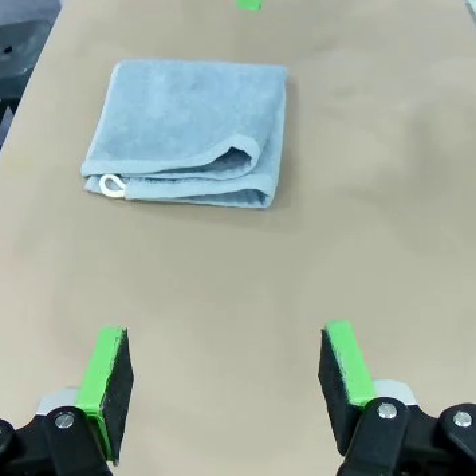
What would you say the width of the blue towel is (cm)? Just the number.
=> 19.7
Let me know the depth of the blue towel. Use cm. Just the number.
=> 50.1
